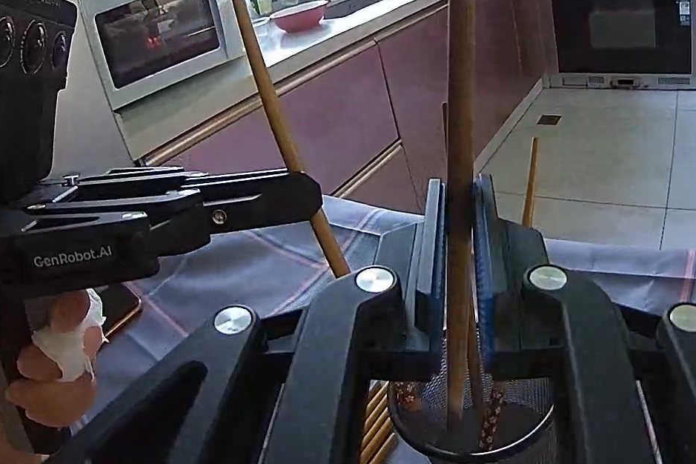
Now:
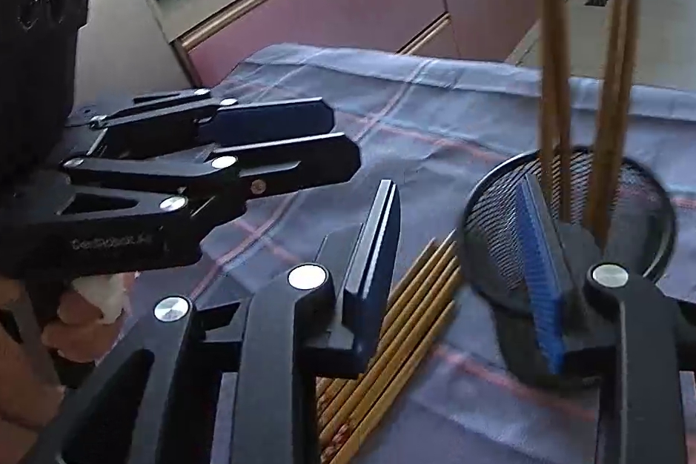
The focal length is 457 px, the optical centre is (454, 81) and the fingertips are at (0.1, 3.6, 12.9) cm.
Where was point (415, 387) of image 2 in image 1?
out of view
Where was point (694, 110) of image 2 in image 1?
[614, 261]
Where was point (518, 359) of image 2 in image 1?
out of view
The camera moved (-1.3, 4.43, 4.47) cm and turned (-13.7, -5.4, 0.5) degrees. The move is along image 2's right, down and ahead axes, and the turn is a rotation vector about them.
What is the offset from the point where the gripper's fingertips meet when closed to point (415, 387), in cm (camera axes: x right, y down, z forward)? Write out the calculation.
Same point in image 1: out of view, so can't triangulate
Depth ≈ 20.1 cm
Right of the camera ≈ -2.0 cm
Down from the camera ≈ 16.1 cm
From the fingertips = (right, down, depth) - fingertips = (-2.0, 16.1, 20.1) - (0.1, 3.6, 12.9) = (-2.1, 12.5, 7.2) cm
Between the fingers? no
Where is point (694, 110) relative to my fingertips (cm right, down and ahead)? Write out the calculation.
Same point in image 1: (614, 261)
Lens distortion: too large to triangulate
Depth ≈ 30.9 cm
Right of the camera ≈ 18.0 cm
Down from the camera ≈ 2.1 cm
From the fingertips = (right, down, depth) - fingertips = (18.0, 2.1, 30.9) - (0.1, 3.6, 12.9) = (17.9, -1.5, 18.0) cm
Between the fingers? no
